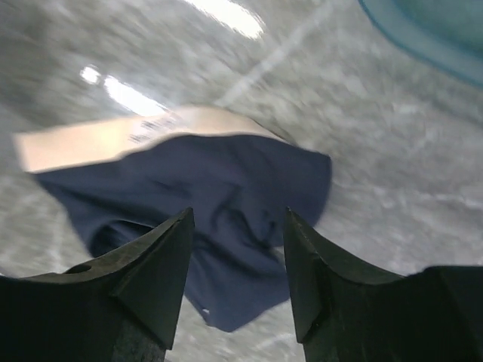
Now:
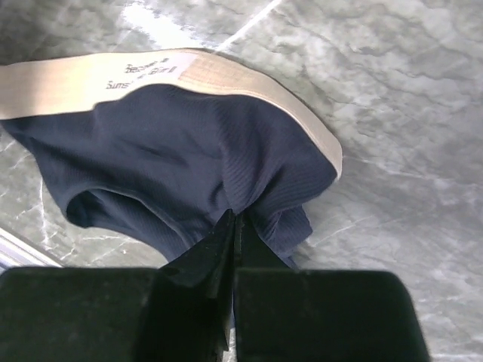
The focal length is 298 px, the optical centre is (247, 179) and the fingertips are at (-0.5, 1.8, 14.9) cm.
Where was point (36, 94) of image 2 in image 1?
[69, 150]
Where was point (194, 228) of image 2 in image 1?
[199, 247]
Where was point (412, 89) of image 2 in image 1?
[347, 127]
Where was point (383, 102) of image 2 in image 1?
[329, 136]
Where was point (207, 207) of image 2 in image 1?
[210, 228]
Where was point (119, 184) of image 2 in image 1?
[136, 216]
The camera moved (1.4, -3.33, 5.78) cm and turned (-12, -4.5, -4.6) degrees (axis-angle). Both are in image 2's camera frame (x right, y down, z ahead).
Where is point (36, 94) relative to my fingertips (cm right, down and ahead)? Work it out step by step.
In image 1: (69, 150)
Lens distortion: small
Corrected for the turn = (69, 150) rotated by (12, 4.5, 4.6) degrees = (97, 74)
Disparity in x = 97 - 36 = 61 px
Pixels from centre = 97 - 247 = -150 px
Depth = (focal length * move right - pixels from centre * move ahead) / disparity = (298 * 1.4 - (-150) * 5.78) / 61 = (417.2 - (-867)) / 61 = 1284.2 / 61 = 21.1 cm
Right of the camera ≈ -15.2 cm
Down from the camera ≈ -6.1 cm
Offset = (right, down, depth) - fingertips = (-15.2, -6.1, 21.1) - (-0.5, 1.8, 14.9) = (-14.7, -7.9, 6.2) cm
Would the fingertips close on that exact spot? no
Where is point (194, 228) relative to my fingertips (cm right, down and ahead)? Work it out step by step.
In image 1: (199, 247)
Lens distortion: small
Corrected for the turn = (199, 247) rotated by (12, 4.5, 4.6) degrees = (221, 180)
Disparity in y = 180 - 228 = -48 px
Pixels from centre = 180 - 179 = 1 px
Depth = (focal length * move down - pixels from centre * move ahead) / disparity = (298 * (-3.33) - 1 * 5.78) / (-48) = (-992.34 - 5.78) / (-48) = -998.12 / (-48) = 20.8 cm
Right of the camera = (x - centre x) * depth / focal length = (194 - 247) * 20.8 / 298 = -3.7 cm
Down from the camera = (y - centre y) * depth / focal length = (228 - 179) * 20.8 / 298 = 3.4 cm
Offset = (right, down, depth) - fingertips = (-3.7, 3.4, 20.8) - (-0.5, 1.8, 14.9) = (-3.2, 1.6, 5.9) cm
Would the fingertips close on that exact spot? no
